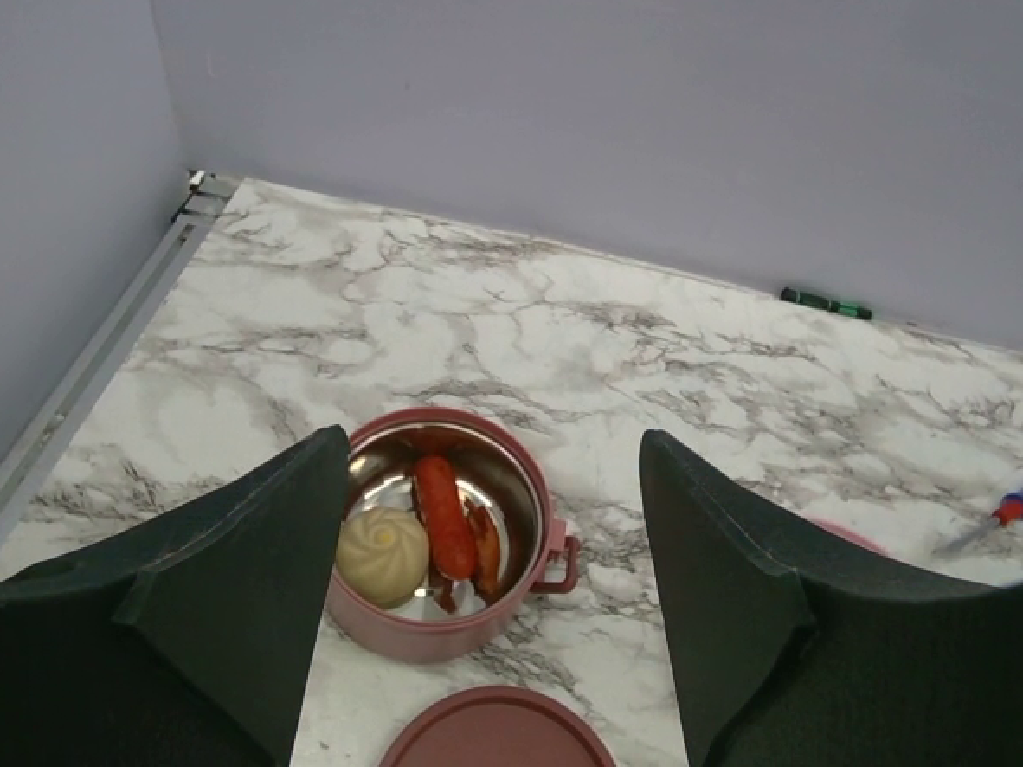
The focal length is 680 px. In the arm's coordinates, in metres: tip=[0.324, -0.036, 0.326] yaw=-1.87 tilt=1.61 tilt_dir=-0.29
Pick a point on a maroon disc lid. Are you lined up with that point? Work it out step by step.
Maroon disc lid: at (488, 724)
Spot straight below the gripper: (395, 762)
Error right in the picture ≈ 0.050 m
Error up in the picture ≈ 0.021 m
Picture right, in the arm's axes = (cos(yaw), sin(yaw)) = (cos(-1.87), sin(-1.87)) = (-0.295, -0.956)
Picture up, in the arm's axes = (-sin(yaw), cos(yaw)) = (0.956, -0.295)
Move = error right × picture right + error up × picture up = 0.050 × (-0.295, -0.956) + 0.021 × (0.956, -0.295) = (0.005, -0.054) m
New position = tip + move = (0.324, -0.036) + (0.005, -0.054) = (0.329, -0.090) m
Length of the move = √(0.005² + (-0.054)²) = 0.054 m
Lined up (within 0.02 m)? 0.054 ≥ 0.02, so no
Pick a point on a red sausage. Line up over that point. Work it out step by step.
Red sausage: at (435, 476)
Spot straight below the gripper: (395, 762)
Error right in the picture ≈ 0.004 m
Error up in the picture ≈ 0.163 m
Picture right, in the arm's axes = (cos(yaw), sin(yaw)) = (cos(-1.87), sin(-1.87)) = (-0.295, -0.956)
Picture up, in the arm's axes = (-sin(yaw), cos(yaw)) = (0.956, -0.295)
Move = error right × picture right + error up × picture up = 0.004 × (-0.295, -0.956) + 0.163 × (0.956, -0.295) = (0.155, -0.052) m
New position = tip + move = (0.324, -0.036) + (0.155, -0.052) = (0.479, -0.088) m
Length of the move = √(0.155² + (-0.052)²) = 0.163 m
Lined up to begin with (within 0.02 m)? 0.163 ≥ 0.02, so no
